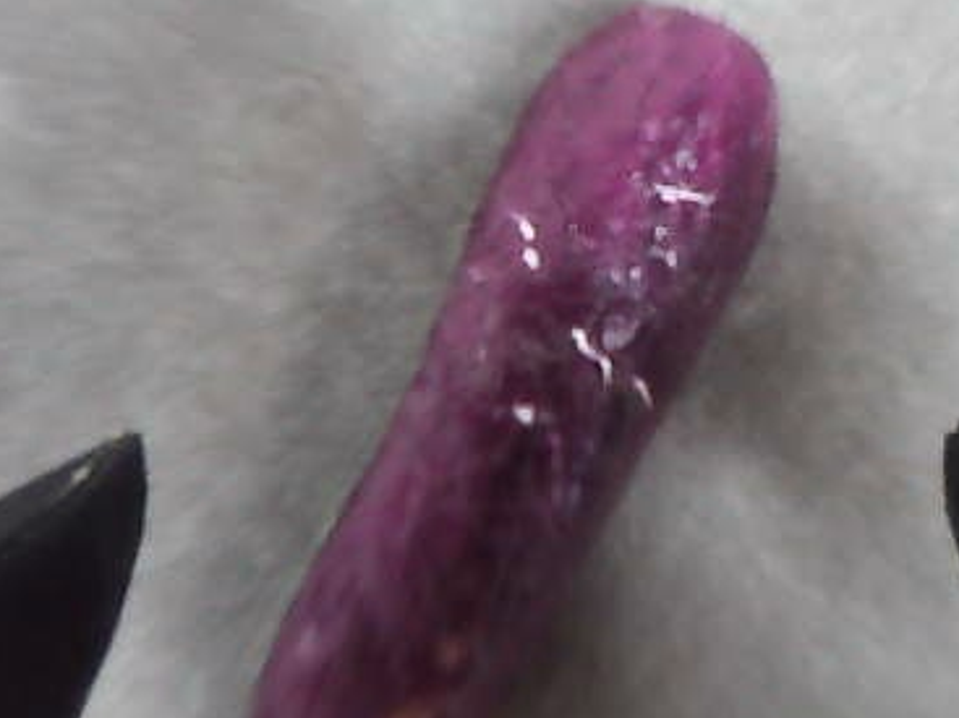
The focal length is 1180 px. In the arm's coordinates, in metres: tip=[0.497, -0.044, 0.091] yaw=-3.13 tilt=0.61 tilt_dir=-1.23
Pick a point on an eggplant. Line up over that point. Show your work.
Eggplant: pixel (570, 411)
Where the gripper would land: (616, 469)
Error right in the picture ≈ -0.005 m
Error up in the picture ≈ 0.008 m
Picture right, in the arm's axes = (cos(yaw), sin(yaw)) = (cos(-3.13), sin(-3.13)) = (-1.000, -0.012)
Picture up, in the arm's axes = (-sin(yaw), cos(yaw)) = (0.012, -1.000)
Move = error right × picture right + error up × picture up = -0.005 × (-1.000, -0.012) + 0.008 × (0.012, -1.000) = (0.005, -0.008) m
Target = tip + move = (0.497, -0.044) + (0.005, -0.008) = (0.502, -0.052) m
Distance to move = √(0.005² + (-0.008)²) = 0.009 m
Already lined up (within 0.02 m)? 0.009 < 0.02, so yes
